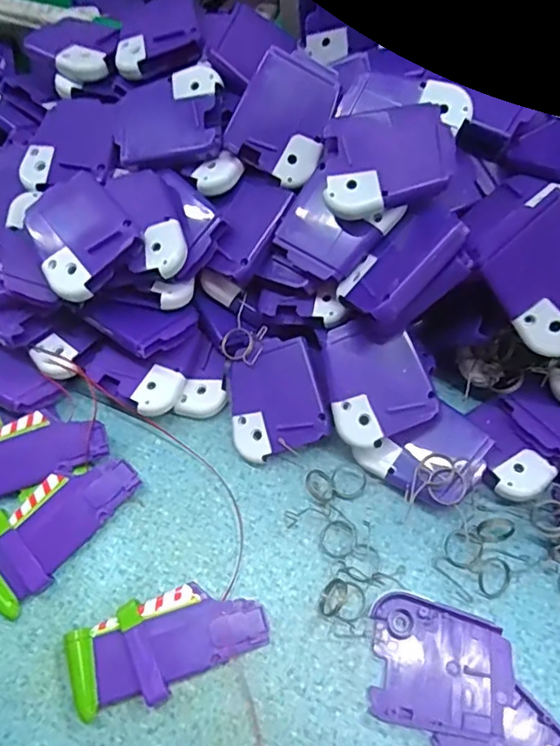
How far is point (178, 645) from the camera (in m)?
0.255
